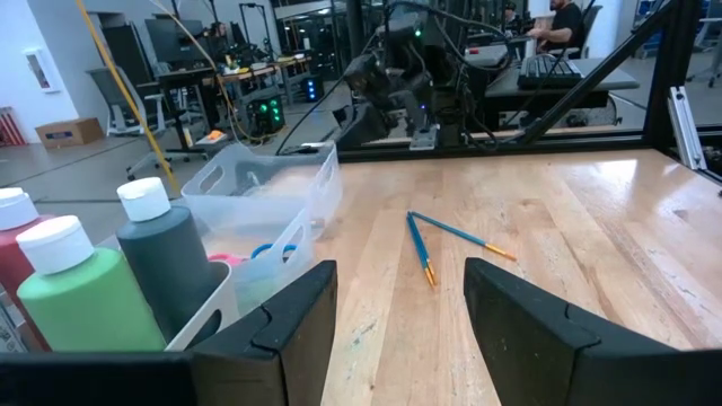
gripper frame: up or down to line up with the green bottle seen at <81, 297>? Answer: down
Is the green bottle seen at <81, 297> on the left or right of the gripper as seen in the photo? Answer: left
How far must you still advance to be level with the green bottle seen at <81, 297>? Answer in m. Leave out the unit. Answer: 0.067
